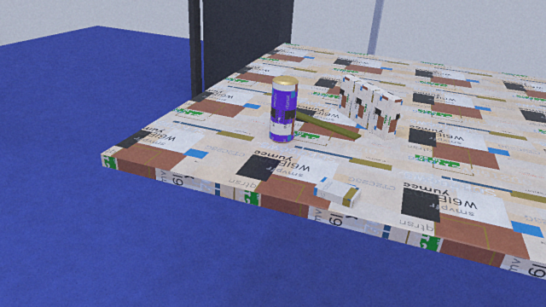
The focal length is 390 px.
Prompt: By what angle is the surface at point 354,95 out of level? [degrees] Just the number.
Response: 90

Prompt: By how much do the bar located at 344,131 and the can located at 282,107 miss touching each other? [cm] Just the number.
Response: 9

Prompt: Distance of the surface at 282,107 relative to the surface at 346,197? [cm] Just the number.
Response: 25

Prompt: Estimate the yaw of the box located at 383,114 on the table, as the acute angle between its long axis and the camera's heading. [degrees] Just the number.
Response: 28

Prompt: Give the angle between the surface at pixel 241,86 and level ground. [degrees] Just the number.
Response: 0

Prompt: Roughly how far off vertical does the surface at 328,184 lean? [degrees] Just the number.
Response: 90

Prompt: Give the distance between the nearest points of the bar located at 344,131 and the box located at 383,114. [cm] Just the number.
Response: 4

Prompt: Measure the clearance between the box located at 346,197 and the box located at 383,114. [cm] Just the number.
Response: 25

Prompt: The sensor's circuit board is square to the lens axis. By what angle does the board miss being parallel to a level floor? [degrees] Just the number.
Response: 62

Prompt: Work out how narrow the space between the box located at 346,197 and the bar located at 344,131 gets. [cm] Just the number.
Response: 21

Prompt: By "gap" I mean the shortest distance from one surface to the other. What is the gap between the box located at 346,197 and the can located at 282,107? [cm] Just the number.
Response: 16

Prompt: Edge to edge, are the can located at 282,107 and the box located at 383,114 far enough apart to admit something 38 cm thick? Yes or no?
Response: No.

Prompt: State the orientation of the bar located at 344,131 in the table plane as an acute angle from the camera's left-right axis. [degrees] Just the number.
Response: 41

